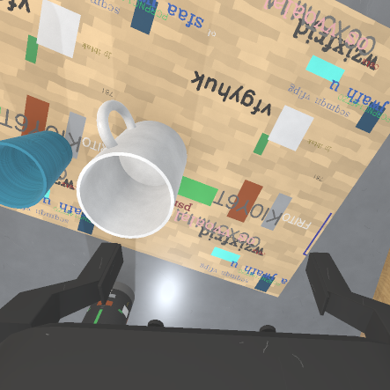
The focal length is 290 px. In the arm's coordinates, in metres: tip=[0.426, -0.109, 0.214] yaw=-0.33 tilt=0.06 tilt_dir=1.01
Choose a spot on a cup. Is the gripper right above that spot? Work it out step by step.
Cup: pixel (17, 170)
Where the gripper would land: (217, 130)
Offset right in the picture ≈ -0.230 m
Offset up in the picture ≈ -0.048 m
Picture right, in the arm's axes = (cos(yaw), sin(yaw)) = (cos(-0.33), sin(-0.33)) = (0.946, -0.324)
Picture up, in the arm's axes = (-sin(yaw), cos(yaw)) = (0.324, 0.946)
Move = offset right · picture right + offset up · picture up = -0.230 · (0.946, -0.324) + (-0.048) · (0.324, 0.946) = (-0.233, 0.029) m
Target = tip + move = (0.426, -0.109) + (-0.233, 0.029) = (0.193, -0.080) m
Length of the move = √((-0.233)² + 0.029²) = 0.235 m
Lined up (within 0.02 m)? 0.235 ≥ 0.02, so no
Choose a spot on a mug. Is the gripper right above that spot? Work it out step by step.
Mug: pixel (129, 181)
Where the gripper would land: (217, 130)
Offset right in the picture ≈ -0.107 m
Offset up in the picture ≈ -0.066 m
Picture right, in the arm's axes = (cos(yaw), sin(yaw)) = (cos(-0.33), sin(-0.33)) = (0.946, -0.324)
Picture up, in the arm's axes = (-sin(yaw), cos(yaw)) = (0.324, 0.946)
Move = offset right · picture right + offset up · picture up = -0.107 · (0.946, -0.324) + (-0.066) · (0.324, 0.946) = (-0.123, -0.028) m
Target = tip + move = (0.426, -0.109) + (-0.123, -0.028) = (0.303, -0.137) m
Length of the move = √((-0.123)² + (-0.028)²) = 0.126 m
Lined up (within 0.02 m)? 0.126 ≥ 0.02, so no
